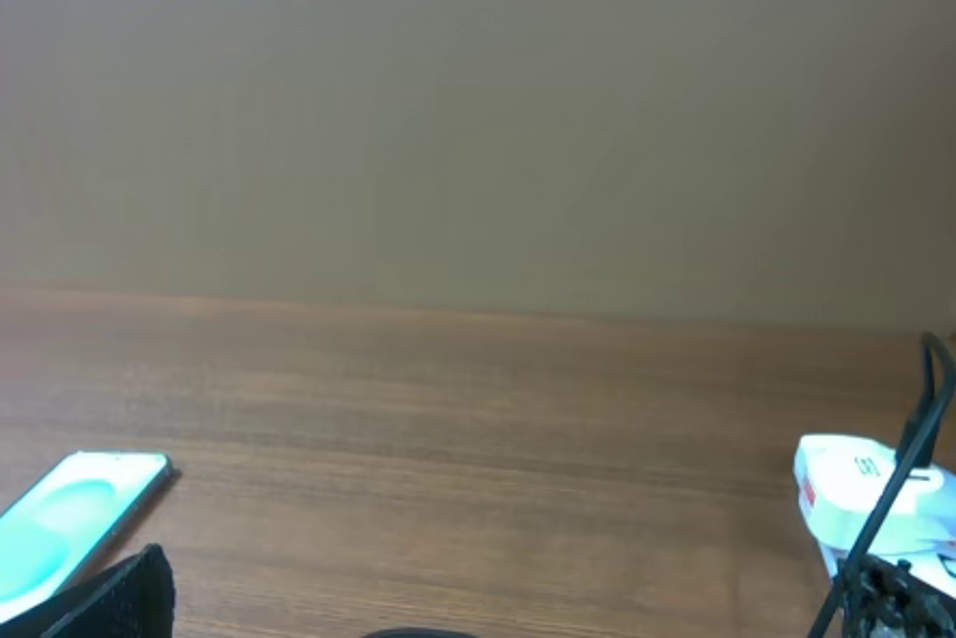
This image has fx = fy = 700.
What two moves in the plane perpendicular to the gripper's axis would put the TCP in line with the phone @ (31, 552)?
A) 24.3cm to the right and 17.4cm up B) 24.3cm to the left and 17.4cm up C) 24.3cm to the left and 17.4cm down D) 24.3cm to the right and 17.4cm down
C
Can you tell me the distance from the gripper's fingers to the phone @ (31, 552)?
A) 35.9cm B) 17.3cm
A
